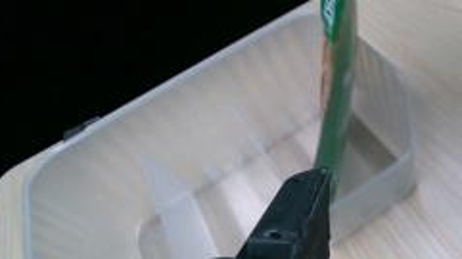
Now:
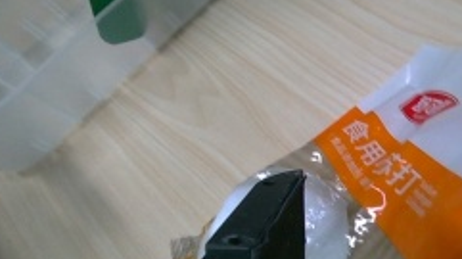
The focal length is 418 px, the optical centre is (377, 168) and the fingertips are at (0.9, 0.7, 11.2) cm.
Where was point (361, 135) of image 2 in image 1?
out of view
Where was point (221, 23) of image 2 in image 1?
[404, 231]
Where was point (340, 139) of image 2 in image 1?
out of view
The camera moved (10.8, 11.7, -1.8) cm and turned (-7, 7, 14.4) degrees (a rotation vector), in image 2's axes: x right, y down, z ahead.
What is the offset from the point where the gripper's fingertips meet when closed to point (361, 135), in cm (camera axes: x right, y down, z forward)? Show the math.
Same point in image 1: out of view, so can't triangulate
Estimated depth ≈ 21.8 cm
Right of the camera = (x - centre x) * depth / focal length = (361 - 377) * 21.8 / 418 = -0.8 cm
Down from the camera = (y - centre y) * depth / focal length = (135 - 168) * 21.8 / 418 = -1.7 cm
Offset = (right, down, depth) - fingertips = (-0.8, -1.7, 21.8) - (0.9, 0.7, 11.2) = (-1.7, -2.4, 10.6) cm
Between the fingers? no
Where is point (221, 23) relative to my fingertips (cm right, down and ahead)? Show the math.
Same point in image 1: (404, 231)
Lens distortion: small
With the camera's turn undone = (404, 231) rotated by (7, -7, -14.4) degrees = (362, 178)
Parallax in y = 178 - 23 = 155 px
Pixels from centre = 178 - 168 = 10 px
Depth = (focal length * move down - pixels from centre * move ahead) / parallax = (418 * 11.7 - 10 * (-1.8)) / 155 = (4890.6 - (-18)) / 155 = 4908.6 / 155 = 31.7 cm
Right of the camera = (x - centre x) * depth / focal length = (221 - 377) * 31.7 / 418 = -11.8 cm
Down from the camera = (y - centre y) * depth / focal length = (23 - 168) * 31.7 / 418 = -11.0 cm
Offset = (right, down, depth) - fingertips = (-11.8, -11.0, 31.7) - (0.9, 0.7, 11.2) = (-12.7, -11.7, 20.5) cm
Between the fingers? no
